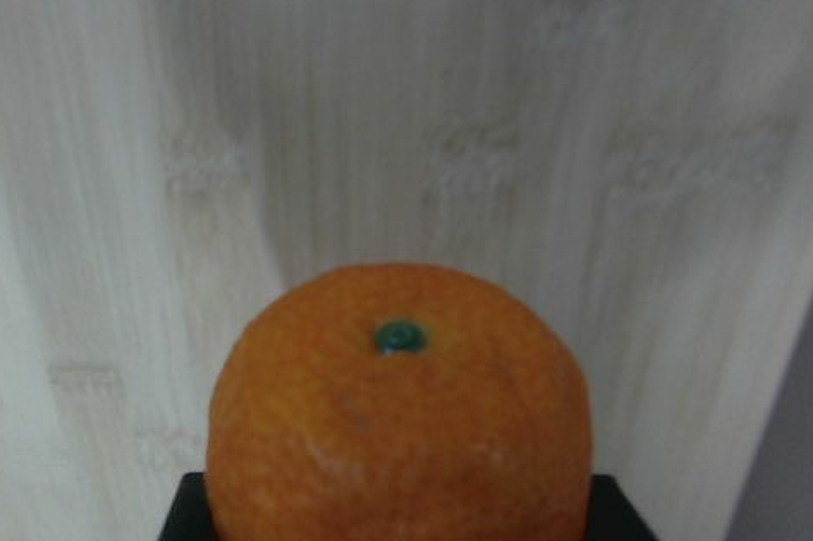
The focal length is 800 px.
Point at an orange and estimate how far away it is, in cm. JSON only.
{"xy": [399, 450], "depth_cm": 12.2}
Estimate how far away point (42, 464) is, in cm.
22.2
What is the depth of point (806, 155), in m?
0.160
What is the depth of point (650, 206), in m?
0.168
